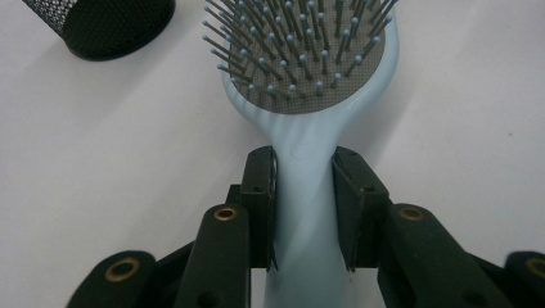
### distance the surface at column 22, row 247 and the surface at column 525, row 93
A rough figure will do. Say it as you would aloud.
Ten inches.

### Is the surface at column 528, row 189 nearer to the camera than the surface at column 220, row 218, or the other way round?
The surface at column 220, row 218.

### Tell me whether the surface at column 275, row 123 is closer to the camera than the surface at column 22, row 247. (Y/N)
Y.

### Of the surface at column 189, row 40 and the surface at column 525, row 93, is the latter farther from the camera? (Y/N)
N.

### distance camera the surface at column 279, row 248
A rough figure will do. Say it as you would aloud.
Three inches.

